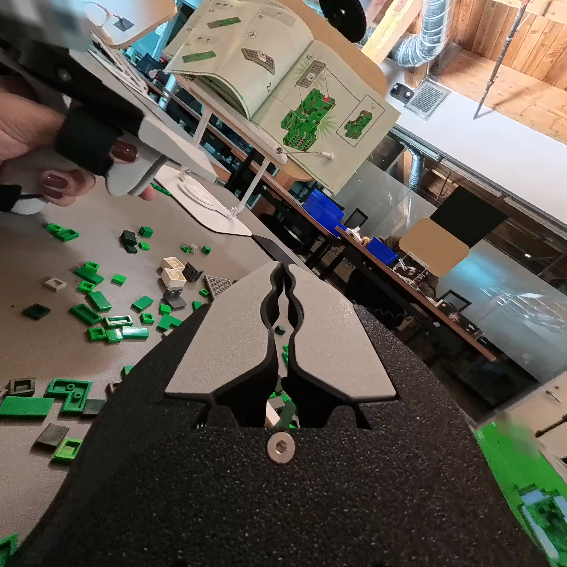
Q1. Work out how far the grey wedge plate @ x=218, y=283 is from the camera's viewpoint.
A1. 0.27 meters or so.

Q2. Work out how far the surface at x=381, y=38 is from the camera's viewpoint.
A2. 2.36 meters or so.

Q3. Work out how far the surface at x=524, y=333 is from the camera's viewpoint.
A3. 2.96 meters or so.

Q4. Work out how far the surface at x=427, y=98 is from the camera's viewpoint.
A4. 3.25 meters or so.

Q5. Work out how far the surface at x=203, y=309 is from the camera's viewpoint.
A5. 0.09 meters or so.

Q6. Work out how far the surface at x=551, y=509 is from the camera's viewpoint.
A6. 0.28 meters or so.

Q7. How far is it from the grey wedge plate @ x=218, y=283 over to the surface at x=437, y=397?
A7. I'd say 0.24 meters.

